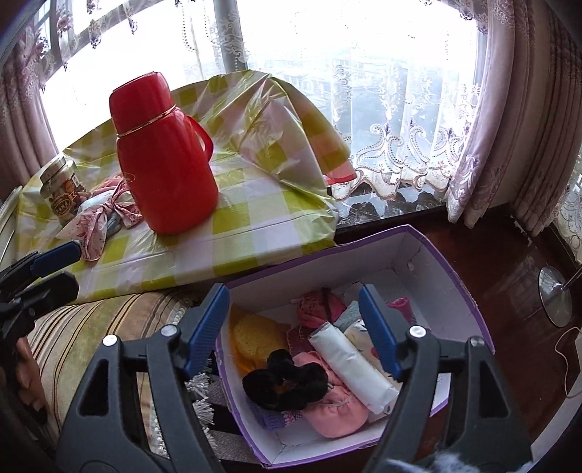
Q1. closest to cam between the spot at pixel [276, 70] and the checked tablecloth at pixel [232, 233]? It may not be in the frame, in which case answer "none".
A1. checked tablecloth at pixel [232, 233]

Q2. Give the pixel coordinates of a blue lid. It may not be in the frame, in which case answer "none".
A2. none

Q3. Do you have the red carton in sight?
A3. No

